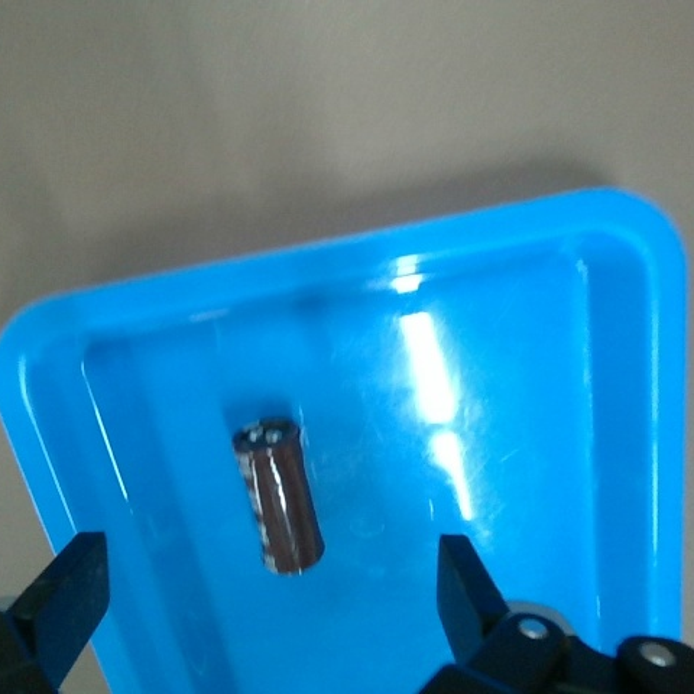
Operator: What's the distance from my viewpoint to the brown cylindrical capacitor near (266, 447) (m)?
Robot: Somewhere near 0.225 m.
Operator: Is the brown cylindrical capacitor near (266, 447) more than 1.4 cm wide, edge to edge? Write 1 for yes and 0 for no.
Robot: 1
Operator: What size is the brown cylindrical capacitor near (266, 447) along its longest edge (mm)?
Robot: 67 mm, roughly.
